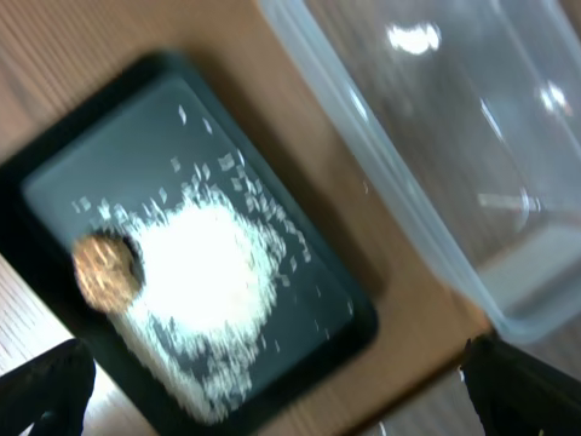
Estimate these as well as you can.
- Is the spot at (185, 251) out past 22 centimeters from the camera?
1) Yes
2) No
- 1
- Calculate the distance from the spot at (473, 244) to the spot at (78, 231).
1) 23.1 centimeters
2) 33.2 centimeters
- 2
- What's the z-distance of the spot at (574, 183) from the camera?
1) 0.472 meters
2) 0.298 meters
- 2
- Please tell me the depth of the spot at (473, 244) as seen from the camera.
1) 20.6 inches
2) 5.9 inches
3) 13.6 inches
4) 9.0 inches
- 3
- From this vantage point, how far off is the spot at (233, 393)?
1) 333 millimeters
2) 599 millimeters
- 1
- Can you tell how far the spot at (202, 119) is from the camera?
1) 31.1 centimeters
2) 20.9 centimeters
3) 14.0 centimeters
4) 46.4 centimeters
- 1
